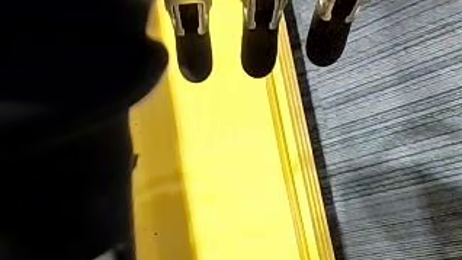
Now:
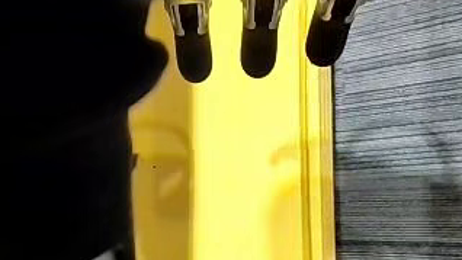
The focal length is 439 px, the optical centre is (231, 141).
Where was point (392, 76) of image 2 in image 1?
[368, 105]
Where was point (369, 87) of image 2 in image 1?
[349, 119]
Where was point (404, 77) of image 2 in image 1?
[379, 104]
